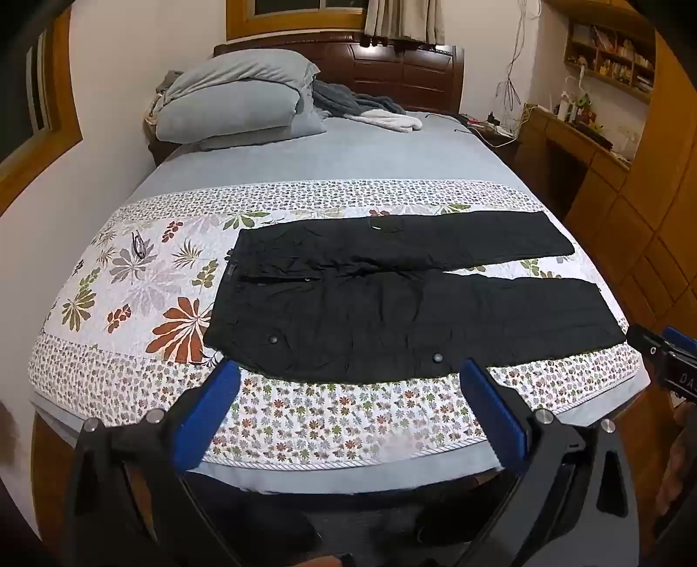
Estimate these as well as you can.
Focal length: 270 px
* **point (413, 253) z distance from camera:** 56.0 cm
* **point (172, 327) z distance from camera:** 42.5 cm
* **point (384, 349) z distance from camera:** 42.9 cm
* **point (568, 194) z distance from camera:** 154.3 cm
* **point (286, 210) z distance from camera:** 70.8 cm
* **point (178, 114) z distance from camera:** 80.2 cm
* **measured distance point (413, 253) to point (178, 114):** 114.2 cm
